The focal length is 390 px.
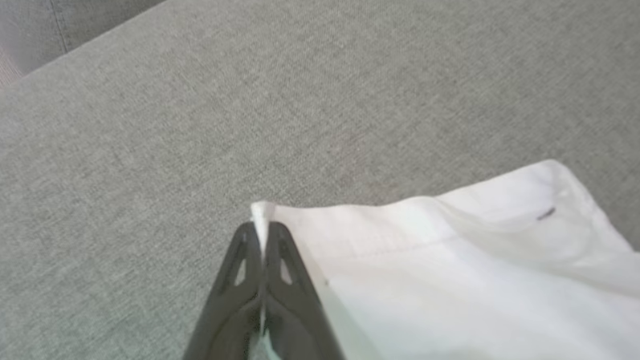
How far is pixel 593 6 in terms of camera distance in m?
0.191

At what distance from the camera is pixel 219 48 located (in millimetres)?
160

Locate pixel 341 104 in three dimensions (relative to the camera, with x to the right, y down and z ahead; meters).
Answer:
(0.008, -0.029, 0.154)

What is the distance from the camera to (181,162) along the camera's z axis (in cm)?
13.7

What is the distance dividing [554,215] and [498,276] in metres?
0.031

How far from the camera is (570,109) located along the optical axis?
166 mm

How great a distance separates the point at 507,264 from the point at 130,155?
0.432ft

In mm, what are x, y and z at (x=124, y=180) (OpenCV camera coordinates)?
(-69, 0, 131)

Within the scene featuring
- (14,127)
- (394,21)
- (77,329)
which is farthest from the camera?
(394,21)

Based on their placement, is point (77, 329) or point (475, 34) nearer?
point (77, 329)

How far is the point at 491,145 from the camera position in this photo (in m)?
0.155

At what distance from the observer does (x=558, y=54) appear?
0.177 meters

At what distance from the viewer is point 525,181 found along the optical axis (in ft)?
0.485

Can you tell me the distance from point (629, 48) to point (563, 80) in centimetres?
3.9

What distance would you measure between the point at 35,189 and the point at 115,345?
0.064 meters

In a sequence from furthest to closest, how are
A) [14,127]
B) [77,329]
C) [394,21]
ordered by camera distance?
[394,21] → [14,127] → [77,329]

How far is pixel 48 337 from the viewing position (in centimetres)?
10.8

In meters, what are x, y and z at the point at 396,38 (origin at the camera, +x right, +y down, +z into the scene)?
(0.031, -0.058, 0.170)

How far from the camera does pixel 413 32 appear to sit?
172 millimetres

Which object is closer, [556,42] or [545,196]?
[545,196]

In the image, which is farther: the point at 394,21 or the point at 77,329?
the point at 394,21

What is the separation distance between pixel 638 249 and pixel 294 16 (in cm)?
15.6

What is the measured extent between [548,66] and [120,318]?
18.8 centimetres
